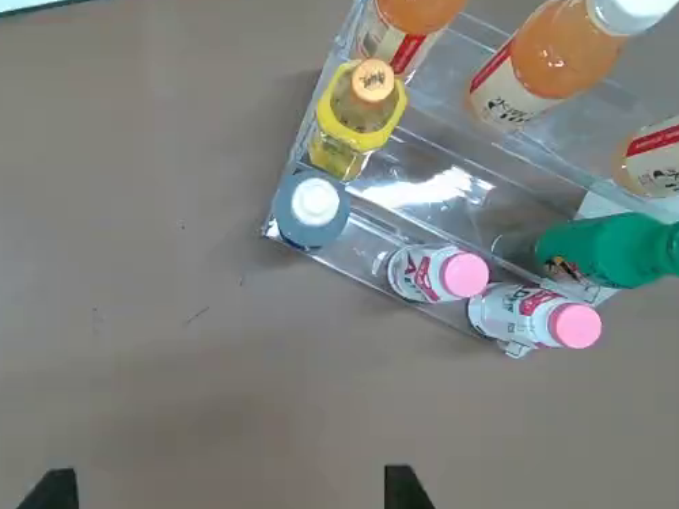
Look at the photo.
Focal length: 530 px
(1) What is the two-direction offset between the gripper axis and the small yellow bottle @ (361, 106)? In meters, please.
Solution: It's 0.074 m to the right and 0.152 m up in the gripper's frame.
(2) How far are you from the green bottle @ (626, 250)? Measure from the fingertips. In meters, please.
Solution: It's 0.407 m.
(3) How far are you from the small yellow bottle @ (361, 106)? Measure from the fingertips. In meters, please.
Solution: It's 0.279 m.
